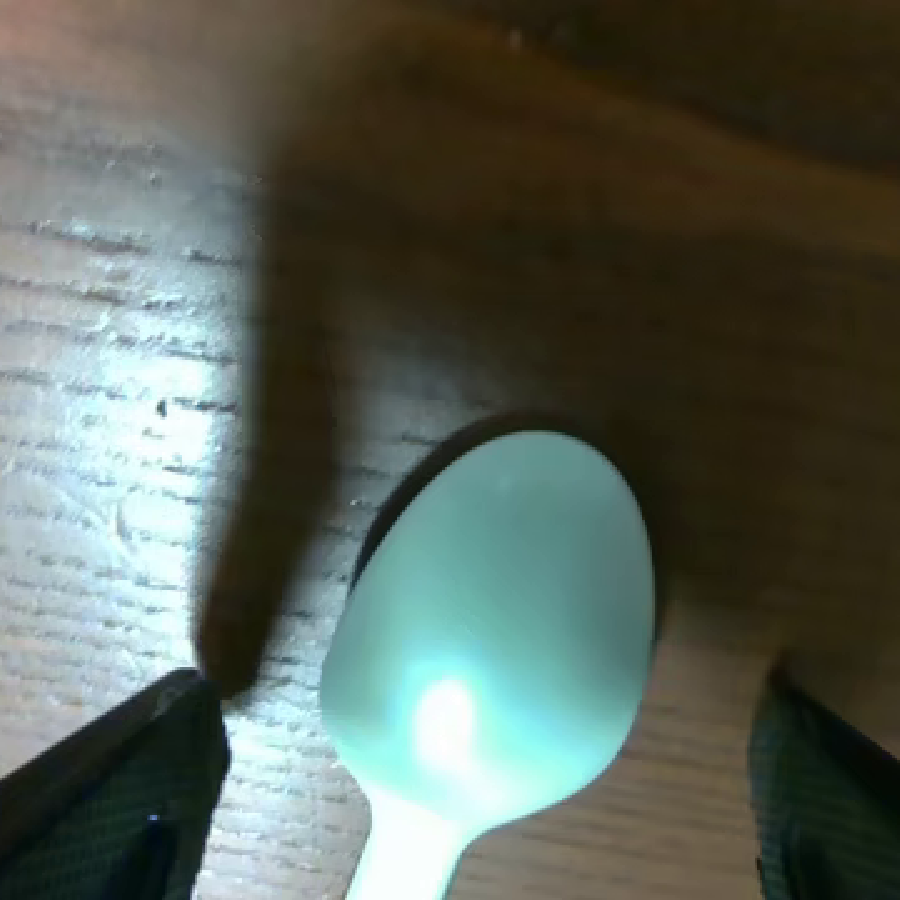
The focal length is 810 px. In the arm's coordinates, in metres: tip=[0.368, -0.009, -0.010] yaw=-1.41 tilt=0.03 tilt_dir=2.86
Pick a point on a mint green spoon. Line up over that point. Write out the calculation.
Mint green spoon: pixel (486, 673)
Spot straight below the gripper: (473, 744)
Gap right in the image ≈ 0.002 m
Gap up in the image ≈ 0.016 m
Image right, in the arm's axes = (cos(yaw), sin(yaw)) = (cos(-1.41), sin(-1.41)) = (0.160, -0.987)
Image up, in the arm's axes = (-sin(yaw), cos(yaw)) = (0.987, 0.160)
Move = gap right × image right + gap up × image up = 0.002 × (0.160, -0.987) + 0.016 × (0.987, 0.160) = (0.016, 0.001) m
Target = tip + move = (0.368, -0.009) + (0.016, 0.001) = (0.384, -0.008) m
Length of the move = √(0.016² + 0.001²) = 0.016 m
Lined up to begin with (within 0.02 m)? 0.016 < 0.02, so yes
